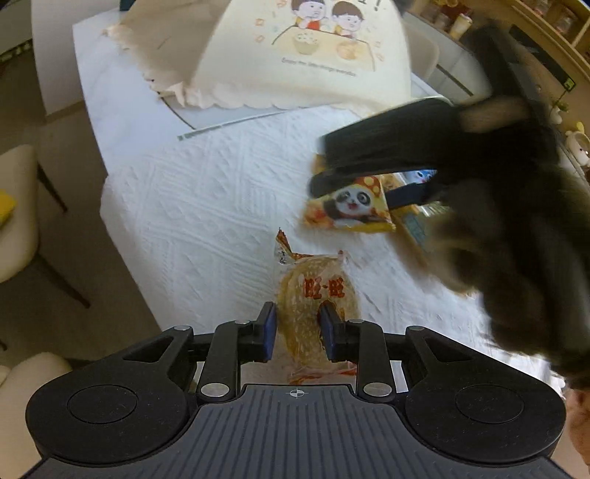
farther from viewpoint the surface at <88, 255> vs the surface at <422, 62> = the surface at <422, 62>
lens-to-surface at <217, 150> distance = 26.0 centimeters
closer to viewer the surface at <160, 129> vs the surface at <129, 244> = the surface at <129, 244>
